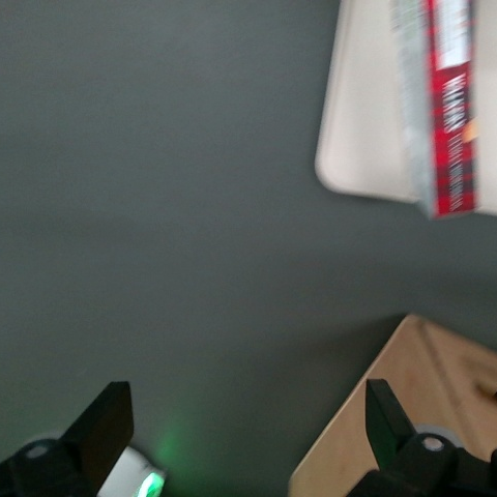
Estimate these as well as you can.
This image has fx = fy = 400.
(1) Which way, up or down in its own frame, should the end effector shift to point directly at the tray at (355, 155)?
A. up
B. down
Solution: A. up
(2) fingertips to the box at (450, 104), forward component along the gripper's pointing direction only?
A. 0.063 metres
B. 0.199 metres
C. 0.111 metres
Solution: B. 0.199 metres
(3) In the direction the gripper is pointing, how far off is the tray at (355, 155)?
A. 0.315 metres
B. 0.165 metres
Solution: A. 0.315 metres
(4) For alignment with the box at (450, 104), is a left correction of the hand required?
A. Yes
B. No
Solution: B. No
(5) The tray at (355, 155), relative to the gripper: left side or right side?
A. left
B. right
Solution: B. right
